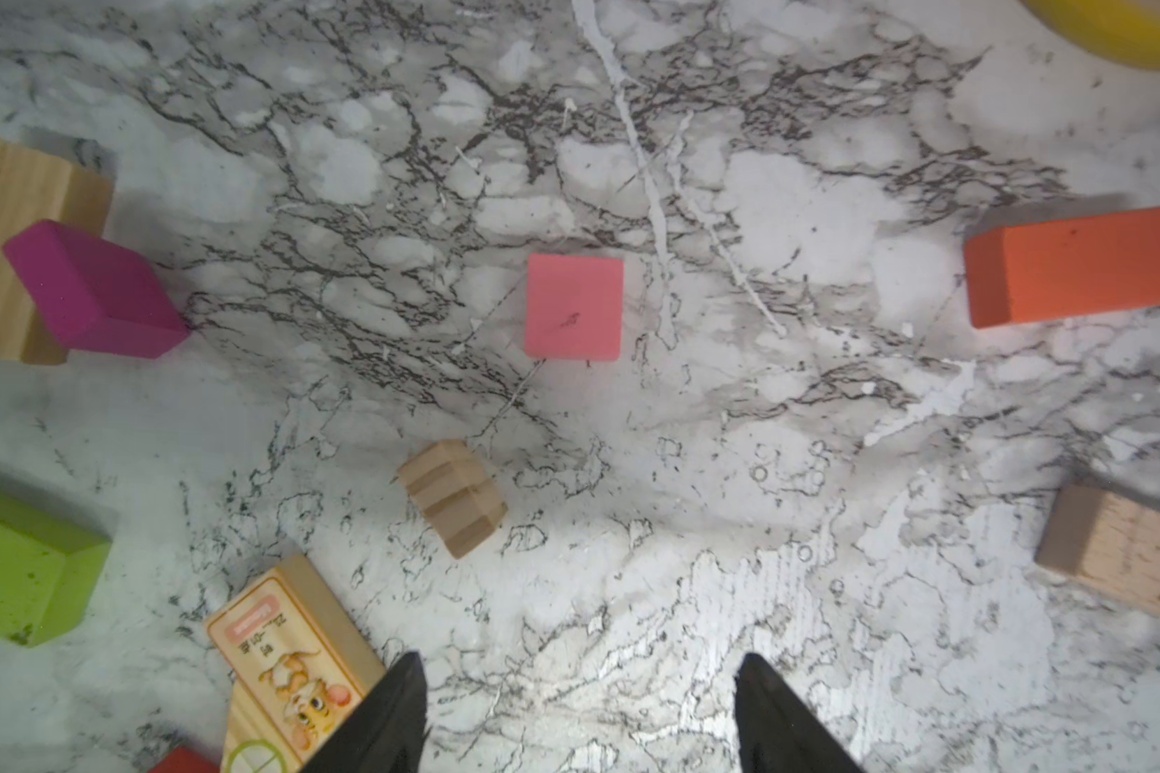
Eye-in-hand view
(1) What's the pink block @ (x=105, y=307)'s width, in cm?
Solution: 3.3 cm.
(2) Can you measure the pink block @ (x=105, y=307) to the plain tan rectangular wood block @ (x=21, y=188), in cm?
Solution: 5.3 cm.
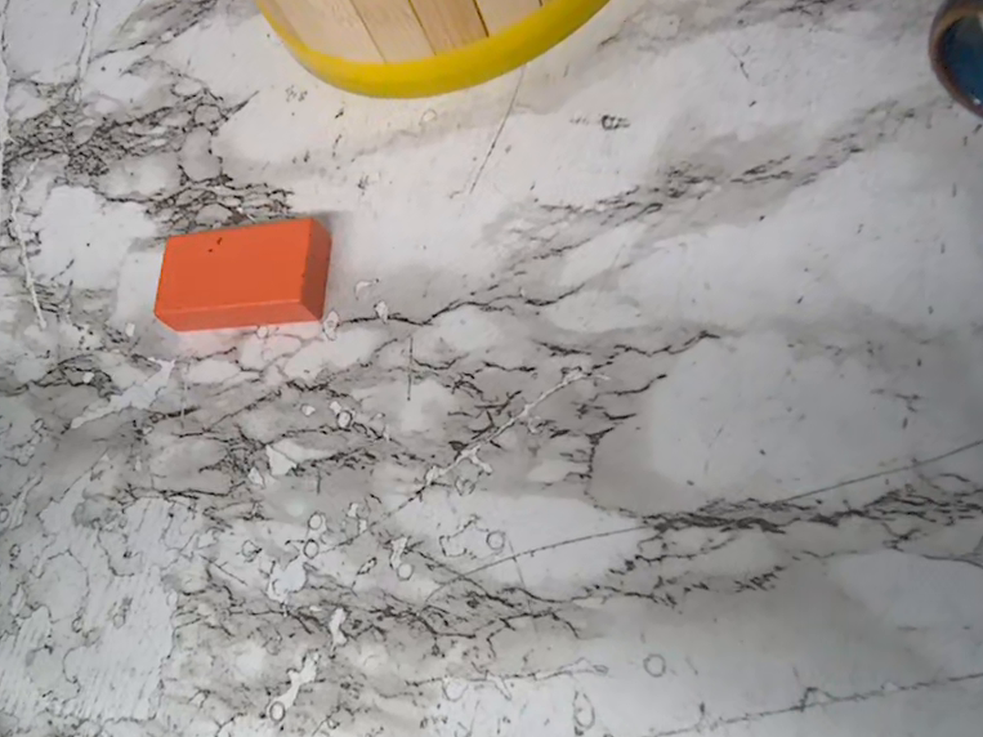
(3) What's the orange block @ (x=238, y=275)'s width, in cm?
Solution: 3.2 cm.
